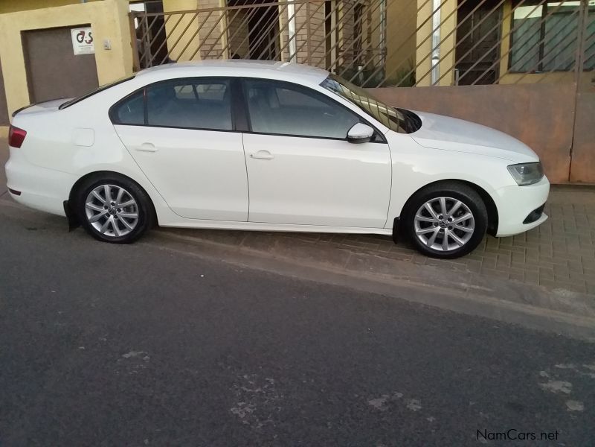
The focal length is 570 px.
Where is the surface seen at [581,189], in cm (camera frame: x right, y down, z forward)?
(350, -42, 698)

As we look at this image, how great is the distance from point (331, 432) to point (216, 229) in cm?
330

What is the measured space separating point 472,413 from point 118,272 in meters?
3.14

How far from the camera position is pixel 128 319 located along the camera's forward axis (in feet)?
13.4

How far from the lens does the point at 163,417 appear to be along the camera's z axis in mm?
3033

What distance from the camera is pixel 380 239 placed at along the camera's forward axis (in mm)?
5652

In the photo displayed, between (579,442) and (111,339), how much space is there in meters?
2.85

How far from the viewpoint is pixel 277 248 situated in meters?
5.48

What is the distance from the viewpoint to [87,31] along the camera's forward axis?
30.5 feet

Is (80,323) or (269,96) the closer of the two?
(80,323)

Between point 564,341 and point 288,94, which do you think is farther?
point 288,94

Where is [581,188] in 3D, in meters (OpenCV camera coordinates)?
(3.52, -0.44, 7.02)

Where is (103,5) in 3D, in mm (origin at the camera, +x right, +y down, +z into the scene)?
(-3058, -3421, 8930)

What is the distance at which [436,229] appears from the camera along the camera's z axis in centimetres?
505

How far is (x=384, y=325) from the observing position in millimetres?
4043

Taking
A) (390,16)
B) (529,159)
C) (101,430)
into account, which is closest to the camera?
(101,430)

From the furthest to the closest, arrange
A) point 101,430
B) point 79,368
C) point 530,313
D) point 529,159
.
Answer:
point 529,159, point 530,313, point 79,368, point 101,430

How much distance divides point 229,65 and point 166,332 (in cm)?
267

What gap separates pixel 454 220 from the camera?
16.4 feet

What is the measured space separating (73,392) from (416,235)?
311 centimetres

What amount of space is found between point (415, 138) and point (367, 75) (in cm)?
601

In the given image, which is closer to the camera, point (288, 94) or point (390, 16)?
point (288, 94)

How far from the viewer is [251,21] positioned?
1391 centimetres
